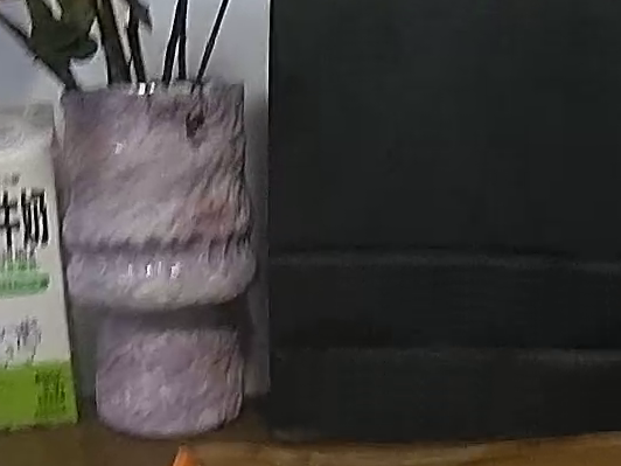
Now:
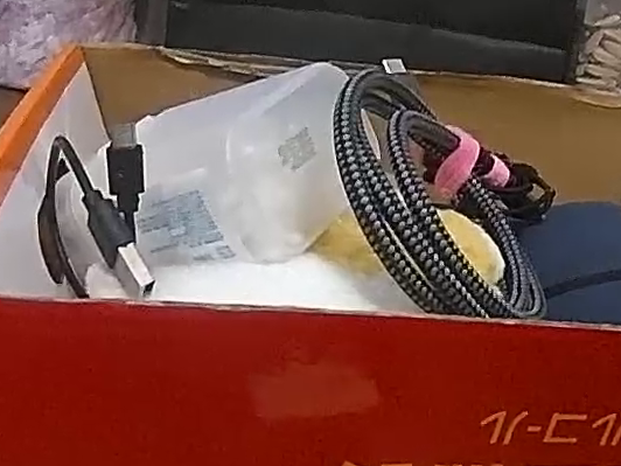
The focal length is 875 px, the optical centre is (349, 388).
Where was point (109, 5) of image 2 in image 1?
[213, 352]
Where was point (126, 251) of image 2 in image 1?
out of view
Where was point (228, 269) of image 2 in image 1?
out of view
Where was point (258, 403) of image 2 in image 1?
out of view
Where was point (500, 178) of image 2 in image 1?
out of view
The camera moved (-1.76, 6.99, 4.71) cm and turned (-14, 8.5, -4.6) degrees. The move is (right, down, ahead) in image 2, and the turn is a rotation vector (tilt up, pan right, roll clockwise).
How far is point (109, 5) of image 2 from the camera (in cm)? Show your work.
Match in image 1: (213, 352)
Lens distortion: too large to triangulate
Depth by eye ≈ 51.5 cm
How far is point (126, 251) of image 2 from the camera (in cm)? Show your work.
Match in image 1: out of view, so can't triangulate
Depth by eye ≈ 22.1 cm
